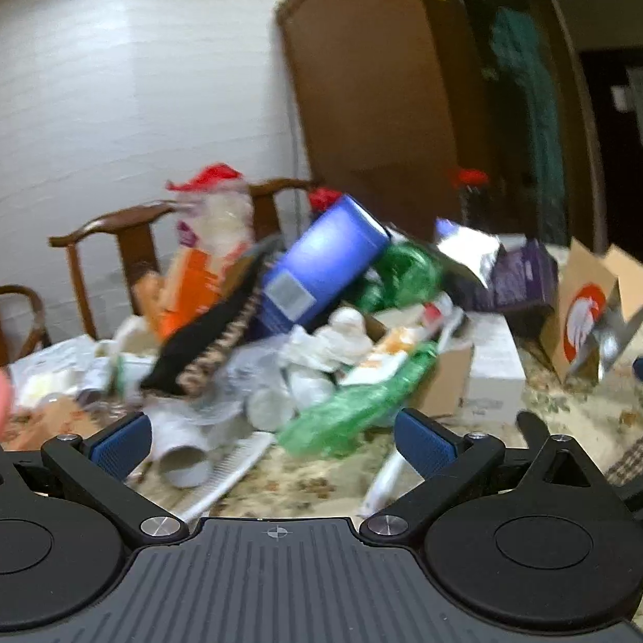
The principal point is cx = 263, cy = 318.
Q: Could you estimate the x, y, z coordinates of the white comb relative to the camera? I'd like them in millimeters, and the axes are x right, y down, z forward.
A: (-18, 92, 263)
